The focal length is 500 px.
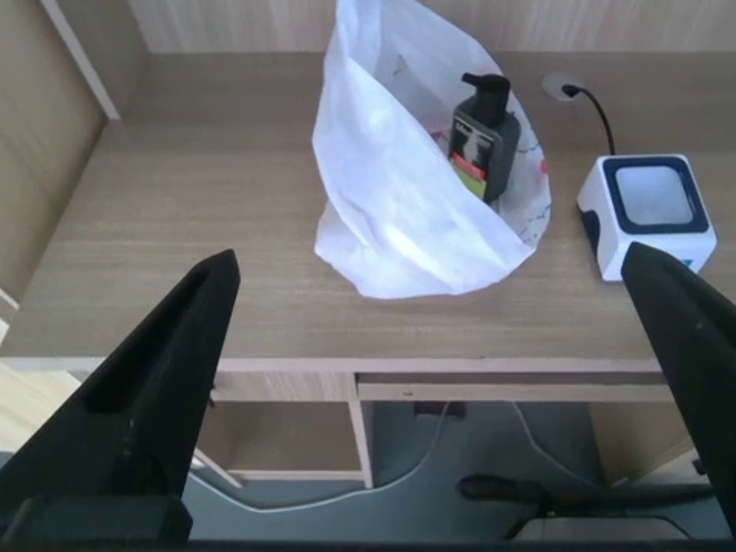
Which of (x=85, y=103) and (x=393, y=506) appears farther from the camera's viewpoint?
(x=393, y=506)

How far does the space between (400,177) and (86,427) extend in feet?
1.164

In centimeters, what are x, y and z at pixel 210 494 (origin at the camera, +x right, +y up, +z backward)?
(-31.0, -43.0, -100.3)

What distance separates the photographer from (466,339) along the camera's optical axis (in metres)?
0.438

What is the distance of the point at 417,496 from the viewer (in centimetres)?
99.5

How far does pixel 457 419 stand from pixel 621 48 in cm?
73.9

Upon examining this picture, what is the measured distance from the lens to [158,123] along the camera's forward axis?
0.607 m

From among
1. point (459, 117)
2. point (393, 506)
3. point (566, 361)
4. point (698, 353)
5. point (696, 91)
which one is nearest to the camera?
point (698, 353)

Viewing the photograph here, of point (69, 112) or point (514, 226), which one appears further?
point (69, 112)

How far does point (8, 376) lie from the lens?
650 millimetres

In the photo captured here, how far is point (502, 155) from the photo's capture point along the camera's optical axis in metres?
0.469

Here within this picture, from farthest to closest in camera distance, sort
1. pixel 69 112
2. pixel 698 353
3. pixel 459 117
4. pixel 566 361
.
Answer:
pixel 69 112 > pixel 459 117 > pixel 566 361 > pixel 698 353

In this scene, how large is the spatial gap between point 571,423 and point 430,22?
0.860m

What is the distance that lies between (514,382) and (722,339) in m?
0.443

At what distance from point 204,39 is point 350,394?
0.486 meters

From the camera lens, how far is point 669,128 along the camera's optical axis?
59.0 centimetres

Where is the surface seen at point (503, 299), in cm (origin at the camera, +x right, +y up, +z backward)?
(12.0, -2.2, -46.0)

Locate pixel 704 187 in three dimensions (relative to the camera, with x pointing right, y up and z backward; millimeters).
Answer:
(355, 93, -537)

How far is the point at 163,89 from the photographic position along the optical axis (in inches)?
25.36

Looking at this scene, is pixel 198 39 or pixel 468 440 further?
pixel 468 440

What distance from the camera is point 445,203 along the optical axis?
406mm

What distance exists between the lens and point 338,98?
1.504 ft

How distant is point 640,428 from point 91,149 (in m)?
0.940
